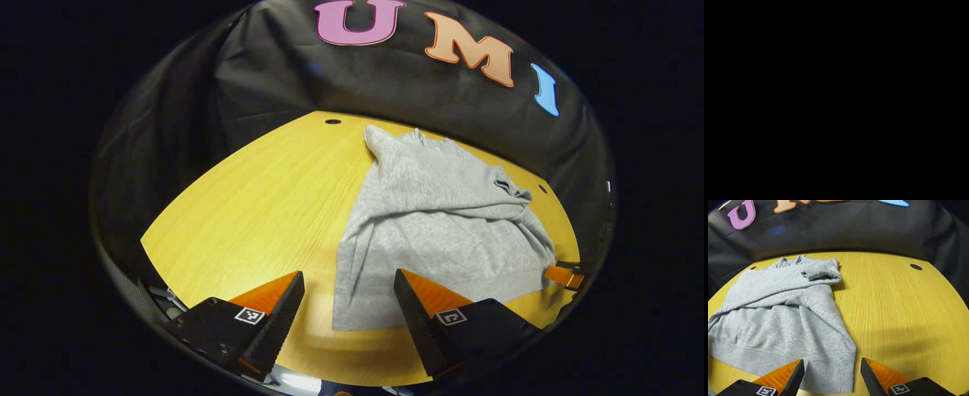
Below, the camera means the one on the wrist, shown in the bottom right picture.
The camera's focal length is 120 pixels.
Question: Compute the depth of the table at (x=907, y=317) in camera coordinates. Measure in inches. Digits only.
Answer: 8.1

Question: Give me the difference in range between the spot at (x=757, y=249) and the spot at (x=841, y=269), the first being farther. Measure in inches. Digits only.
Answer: 6.5

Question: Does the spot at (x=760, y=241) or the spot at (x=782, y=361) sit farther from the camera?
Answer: spot at (x=760, y=241)

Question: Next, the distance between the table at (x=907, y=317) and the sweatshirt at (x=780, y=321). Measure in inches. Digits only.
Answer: 10.1

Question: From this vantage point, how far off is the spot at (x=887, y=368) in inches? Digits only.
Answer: 3.9

